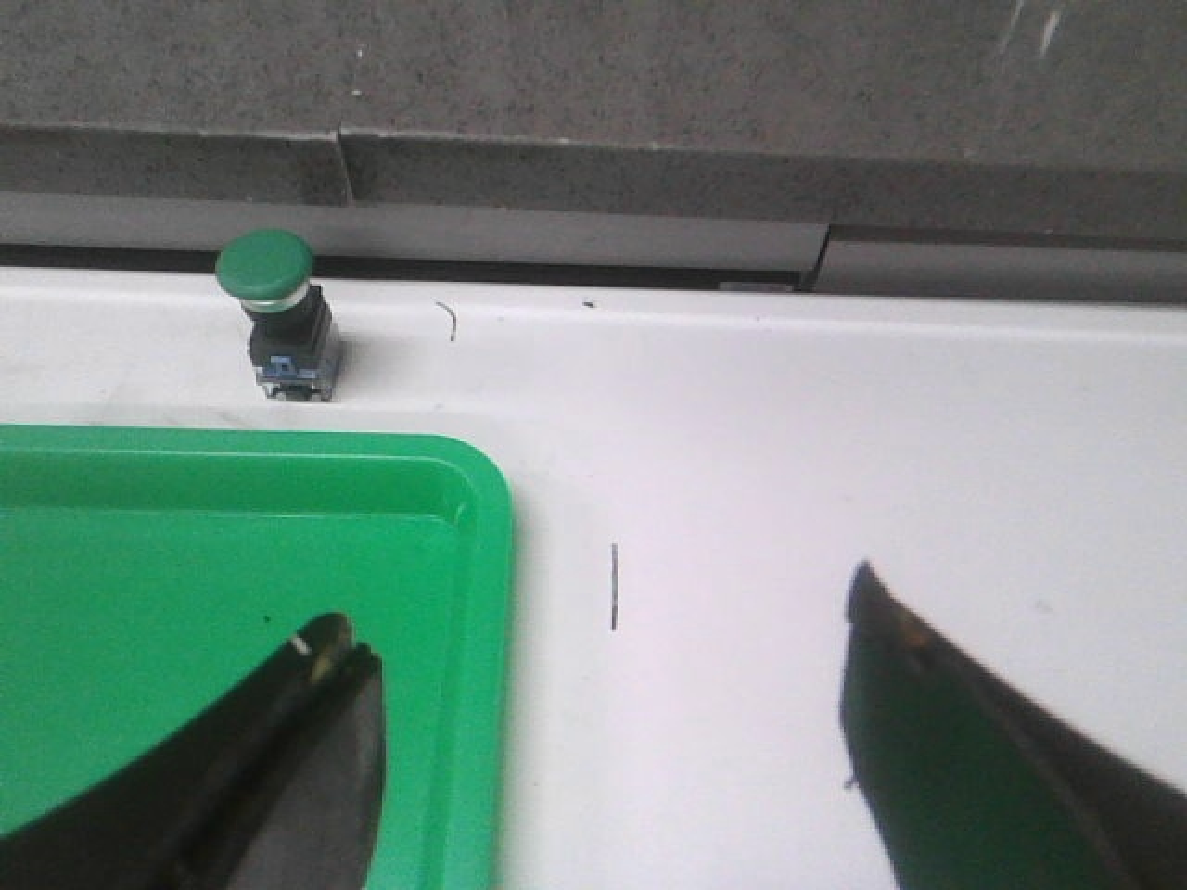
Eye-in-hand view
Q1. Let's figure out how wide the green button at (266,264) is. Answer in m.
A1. 0.036

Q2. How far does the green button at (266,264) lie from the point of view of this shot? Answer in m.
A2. 0.368

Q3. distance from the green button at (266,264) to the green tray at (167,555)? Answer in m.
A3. 0.124

